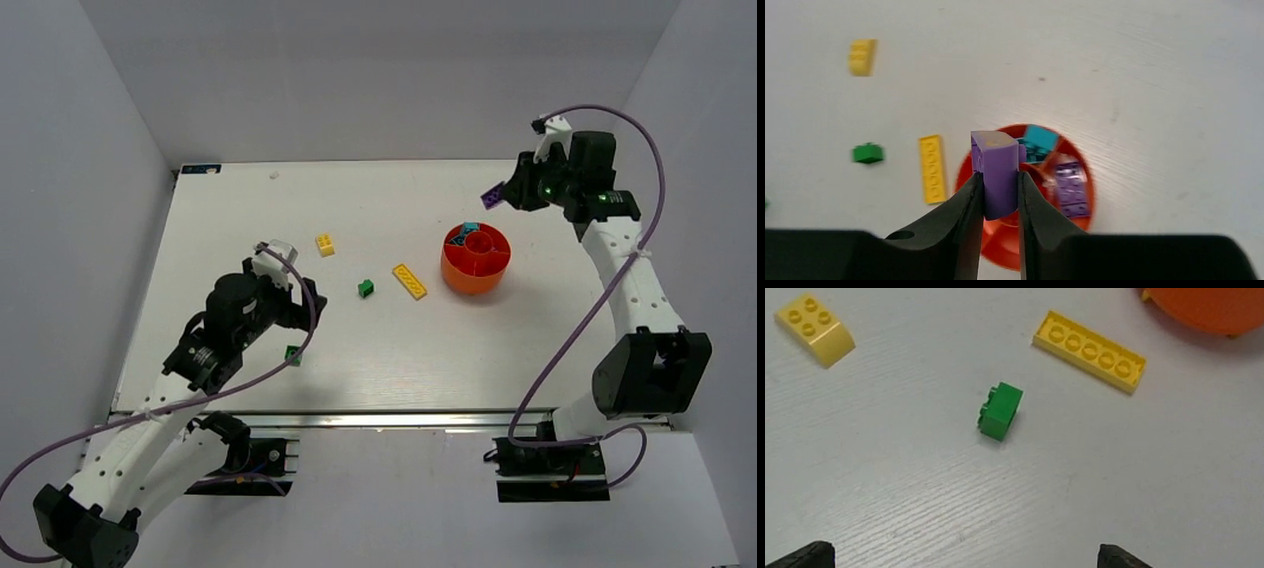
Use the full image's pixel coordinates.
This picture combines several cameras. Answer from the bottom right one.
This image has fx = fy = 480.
What's the distance between the gripper's fingertips and the long yellow plate at (x=1088, y=350)?
a. 17.5 cm b. 9.9 cm c. 31.1 cm
Answer:
c
How much farther forward along the gripper's pointing direction is the green brick at (x=999, y=410) than the fingertips?
a. 9.6 cm b. 19.2 cm
Answer:
b
How far must the fingertips go to be at the small yellow brick at (x=816, y=328)?
a. 29.4 cm b. 63.2 cm c. 136.1 cm
Answer:
a
is the green brick at (x=999, y=410) more right than the gripper fingers
a. Yes b. No
Answer:
a
